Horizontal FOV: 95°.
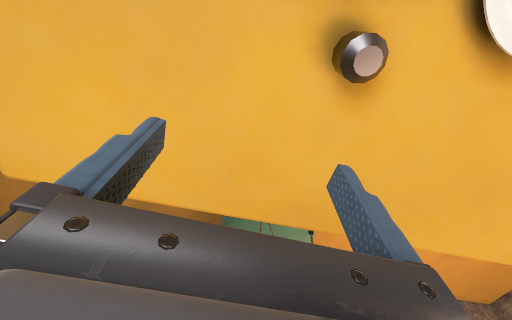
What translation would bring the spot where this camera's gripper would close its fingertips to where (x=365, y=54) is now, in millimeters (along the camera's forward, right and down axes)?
(51, 97, -89)

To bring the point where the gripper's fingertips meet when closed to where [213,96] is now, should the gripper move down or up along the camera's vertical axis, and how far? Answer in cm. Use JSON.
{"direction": "up", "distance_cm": 6.6}

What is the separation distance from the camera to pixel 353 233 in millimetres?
120

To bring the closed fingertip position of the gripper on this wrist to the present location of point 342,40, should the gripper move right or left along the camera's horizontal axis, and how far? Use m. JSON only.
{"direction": "right", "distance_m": 0.084}

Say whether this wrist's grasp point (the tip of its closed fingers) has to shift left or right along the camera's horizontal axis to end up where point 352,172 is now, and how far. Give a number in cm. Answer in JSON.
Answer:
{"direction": "right", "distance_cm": 6.3}

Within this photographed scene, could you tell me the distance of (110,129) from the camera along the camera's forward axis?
0.270 meters

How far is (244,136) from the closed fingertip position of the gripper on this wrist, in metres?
0.131

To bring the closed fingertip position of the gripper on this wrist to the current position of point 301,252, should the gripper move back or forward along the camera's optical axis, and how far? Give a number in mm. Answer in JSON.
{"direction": "back", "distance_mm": 88}

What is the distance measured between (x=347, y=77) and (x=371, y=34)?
0.038m

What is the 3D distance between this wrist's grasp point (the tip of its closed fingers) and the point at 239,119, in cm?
12.5

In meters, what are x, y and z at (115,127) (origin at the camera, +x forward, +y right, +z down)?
(0.269, -0.160, -0.037)

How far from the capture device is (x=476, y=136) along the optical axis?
0.956ft

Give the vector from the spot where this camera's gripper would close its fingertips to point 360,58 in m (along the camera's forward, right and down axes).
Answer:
(0.053, 0.093, -0.086)

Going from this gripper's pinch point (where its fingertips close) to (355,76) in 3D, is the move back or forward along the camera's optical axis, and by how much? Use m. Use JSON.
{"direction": "forward", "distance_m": 0.064}

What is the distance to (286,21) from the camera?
218 millimetres

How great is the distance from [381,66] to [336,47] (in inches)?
1.79

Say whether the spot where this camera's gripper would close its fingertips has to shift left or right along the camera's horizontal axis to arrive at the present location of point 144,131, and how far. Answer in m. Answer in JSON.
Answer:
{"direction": "left", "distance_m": 0.055}

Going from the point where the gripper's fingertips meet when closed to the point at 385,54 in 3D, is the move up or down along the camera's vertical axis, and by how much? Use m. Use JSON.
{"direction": "up", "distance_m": 0.090}

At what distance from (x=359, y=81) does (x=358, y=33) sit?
4.1cm

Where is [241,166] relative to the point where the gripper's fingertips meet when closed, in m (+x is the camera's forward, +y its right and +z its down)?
(0.151, -0.016, 0.011)
